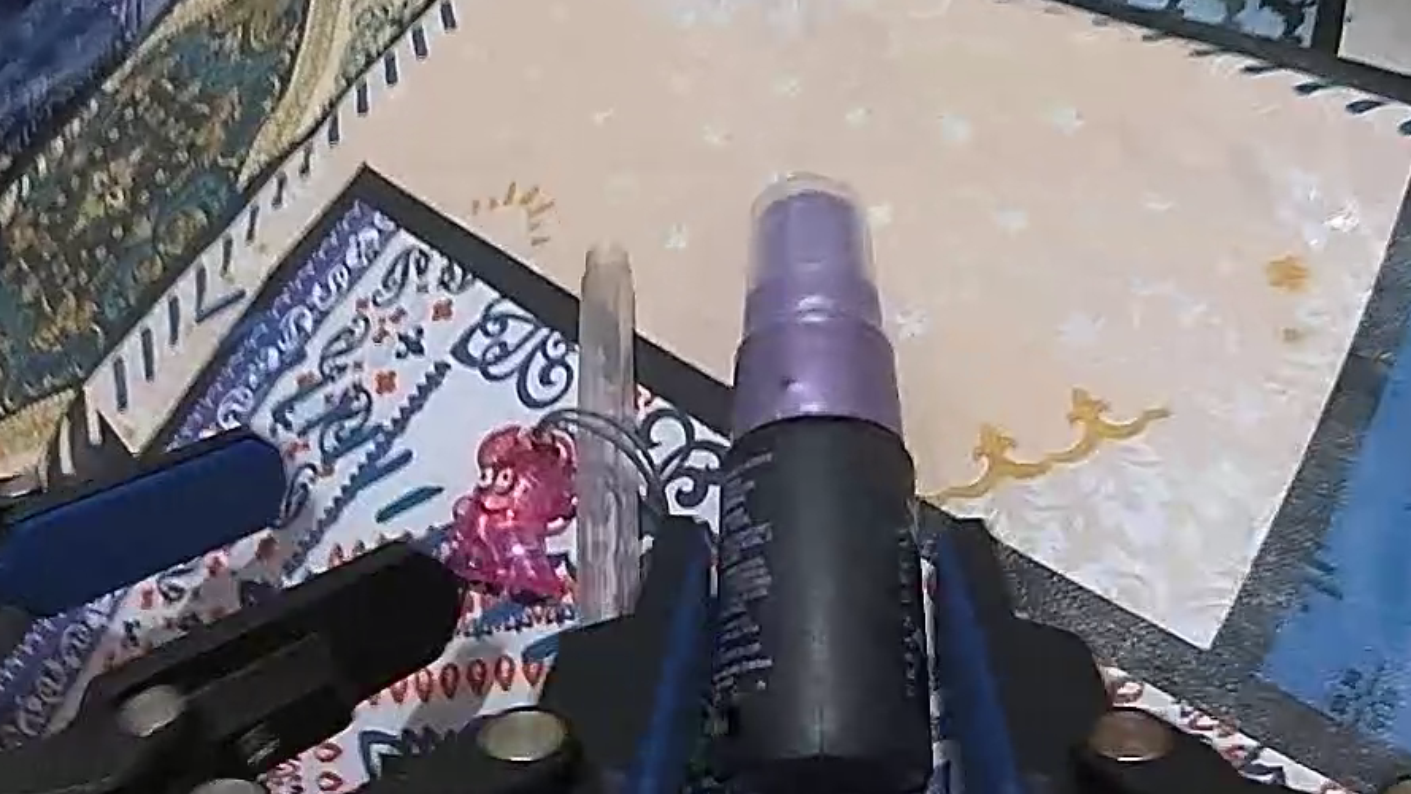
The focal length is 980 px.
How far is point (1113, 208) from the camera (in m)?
0.146
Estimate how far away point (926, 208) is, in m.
0.154
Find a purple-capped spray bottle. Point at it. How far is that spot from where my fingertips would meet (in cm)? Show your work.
Where the fingertips would meet: pixel (816, 581), depth ≈ 12.9 cm
Purple-capped spray bottle: pixel (816, 567), depth ≈ 10.4 cm
Forward = object depth − fingertip depth = 10.4 − 12.9 = -2.5 cm
Right of the fingertips ≈ 0.0 cm
Down from the fingertips ≈ -0.9 cm
Total distance = √(forward² + right² + down²) = √((-2.5)² + 0.0² + (-0.9)²) = 2.7 cm
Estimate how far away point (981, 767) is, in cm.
8.0
